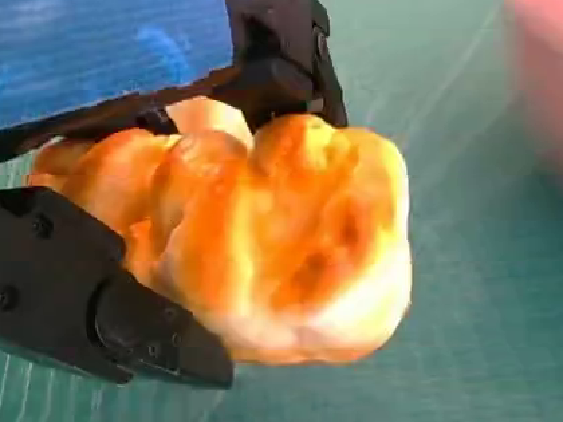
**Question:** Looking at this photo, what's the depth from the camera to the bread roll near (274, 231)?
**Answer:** 11.8 centimeters

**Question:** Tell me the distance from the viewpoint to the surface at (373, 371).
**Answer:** 18.9 centimeters

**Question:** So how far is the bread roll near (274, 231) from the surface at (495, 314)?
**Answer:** 12.1 centimeters

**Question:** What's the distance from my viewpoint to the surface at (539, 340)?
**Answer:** 19.3 centimeters

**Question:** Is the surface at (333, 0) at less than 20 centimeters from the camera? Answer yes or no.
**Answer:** no

